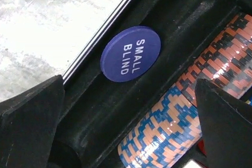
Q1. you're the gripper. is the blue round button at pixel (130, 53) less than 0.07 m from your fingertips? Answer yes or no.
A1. Yes.

